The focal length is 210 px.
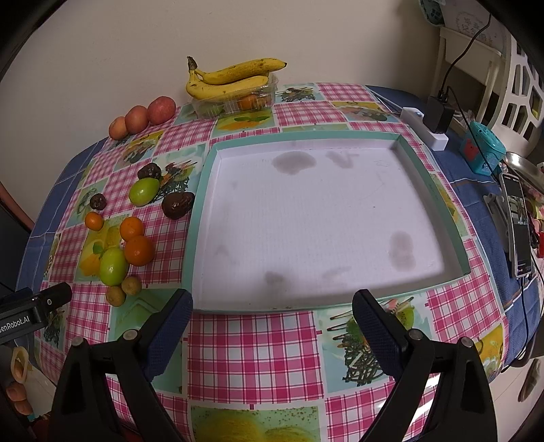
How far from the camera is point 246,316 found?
18.4 centimetres

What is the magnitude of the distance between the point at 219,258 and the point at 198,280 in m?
0.033

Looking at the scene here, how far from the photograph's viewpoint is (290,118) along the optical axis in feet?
1.092

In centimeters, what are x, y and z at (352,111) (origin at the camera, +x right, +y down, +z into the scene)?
(15.7, -23.7, 33.4)

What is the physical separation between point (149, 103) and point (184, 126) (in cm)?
23.1

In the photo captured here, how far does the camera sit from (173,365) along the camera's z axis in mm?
159

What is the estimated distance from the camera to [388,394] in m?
0.120

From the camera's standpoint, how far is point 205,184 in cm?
24.8

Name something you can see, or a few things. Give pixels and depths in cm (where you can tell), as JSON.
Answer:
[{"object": "shallow white tray", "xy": [426, 179], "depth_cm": 21.3}, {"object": "charger", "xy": [438, 113]}, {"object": "phone", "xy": [518, 224]}, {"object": "teal box", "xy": [483, 146]}]

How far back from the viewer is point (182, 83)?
418 millimetres

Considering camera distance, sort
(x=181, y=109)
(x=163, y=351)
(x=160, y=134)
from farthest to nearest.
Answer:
(x=181, y=109), (x=160, y=134), (x=163, y=351)

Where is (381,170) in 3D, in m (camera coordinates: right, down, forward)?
(0.154, -0.088, 0.253)

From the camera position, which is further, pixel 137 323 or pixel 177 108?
pixel 177 108

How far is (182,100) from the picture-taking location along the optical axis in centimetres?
45.9

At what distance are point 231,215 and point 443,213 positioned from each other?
25.9 centimetres

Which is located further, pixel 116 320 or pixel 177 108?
pixel 177 108

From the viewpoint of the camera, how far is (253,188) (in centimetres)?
25.9

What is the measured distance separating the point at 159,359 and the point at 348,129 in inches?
14.61
